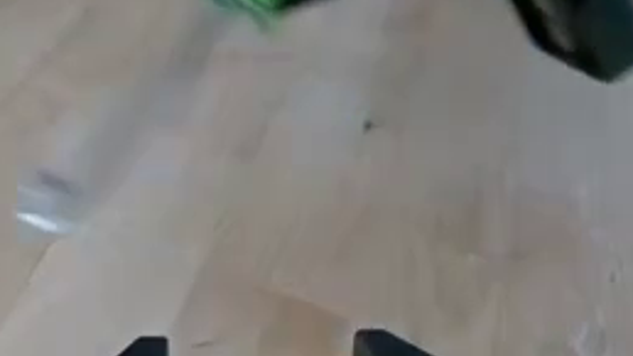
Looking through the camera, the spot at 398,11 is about thirty-nine centimetres away.
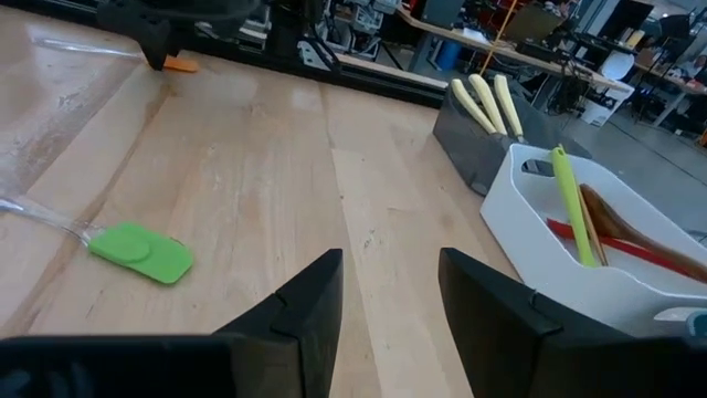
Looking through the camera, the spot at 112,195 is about twenty-seven centimetres away.
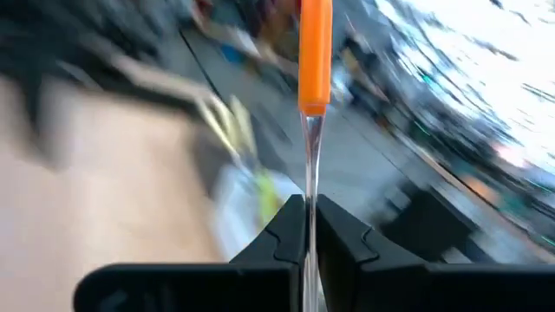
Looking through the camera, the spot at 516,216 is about one hundred ninety-seven centimetres away.
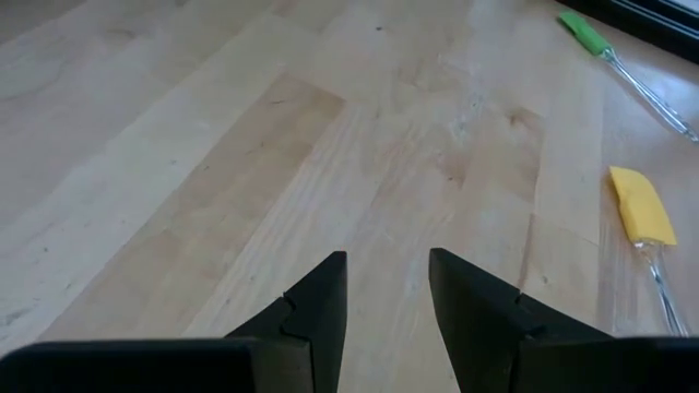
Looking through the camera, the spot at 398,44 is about twenty-nine centimetres away.
